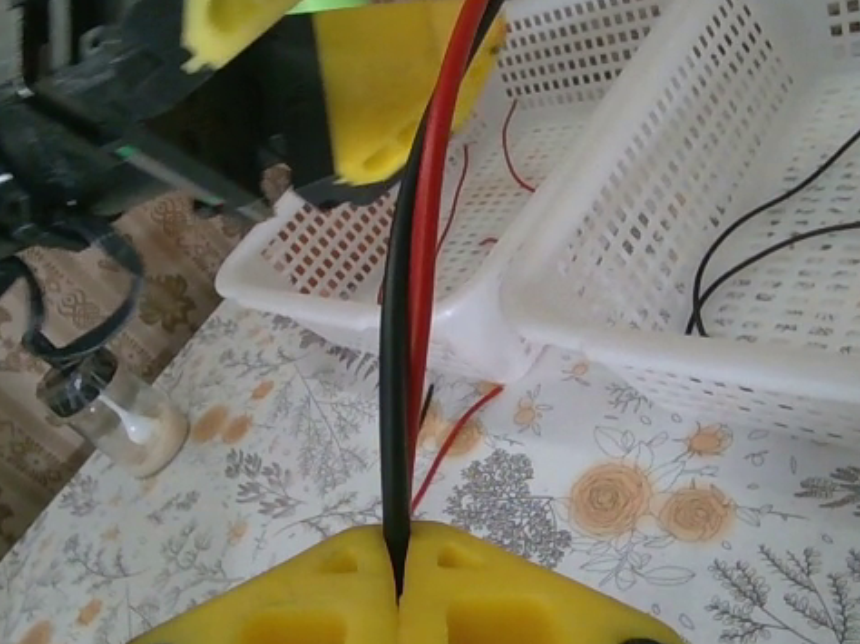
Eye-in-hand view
[request] Reply with right or left: which side of the jar seen at (131, 419) is the white basket seen at (831, 8) on in the image?
[reply] right
[request] Up or down in the image: which way must the white basket seen at (831, 8) move to reach the jar seen at (131, 419)?
[reply] down
[request] Is the width of the jar seen at (131, 419) smaller than 16 centimetres?
[reply] Yep.
